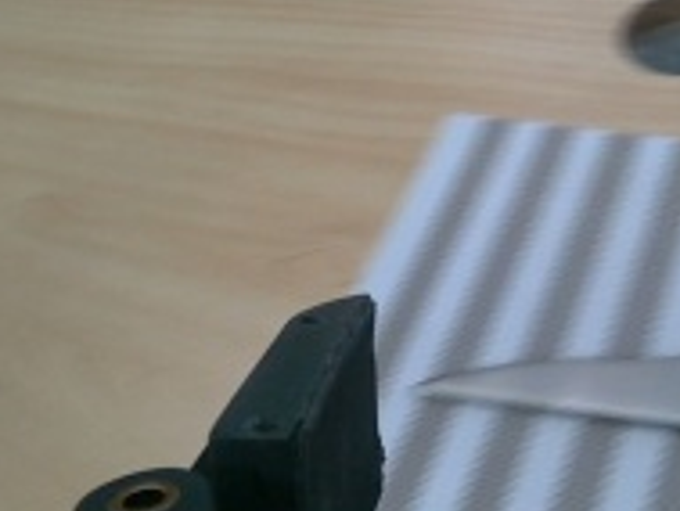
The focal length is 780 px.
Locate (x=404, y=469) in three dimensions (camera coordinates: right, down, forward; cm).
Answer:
(1.7, 5.7, 20.6)

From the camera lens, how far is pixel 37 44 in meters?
0.424

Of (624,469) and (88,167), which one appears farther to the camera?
(88,167)

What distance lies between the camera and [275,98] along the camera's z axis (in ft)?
1.079

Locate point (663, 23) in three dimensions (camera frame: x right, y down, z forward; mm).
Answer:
(125, -90, 290)

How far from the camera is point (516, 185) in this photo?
0.253 m

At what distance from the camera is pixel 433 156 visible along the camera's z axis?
275 millimetres

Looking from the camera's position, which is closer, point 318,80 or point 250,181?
point 250,181

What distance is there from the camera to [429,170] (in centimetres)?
27.2

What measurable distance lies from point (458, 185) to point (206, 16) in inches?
7.12

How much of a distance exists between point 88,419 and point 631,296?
17.1 centimetres

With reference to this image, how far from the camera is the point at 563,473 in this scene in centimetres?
18.7

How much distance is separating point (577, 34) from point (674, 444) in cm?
17.0

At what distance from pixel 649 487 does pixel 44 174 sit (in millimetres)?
275

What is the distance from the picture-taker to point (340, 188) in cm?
28.3

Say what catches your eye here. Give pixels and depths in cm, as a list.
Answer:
- knife blade (602, 386): 19.6 cm

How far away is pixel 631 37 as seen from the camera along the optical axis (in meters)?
0.284

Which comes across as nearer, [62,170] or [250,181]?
[250,181]
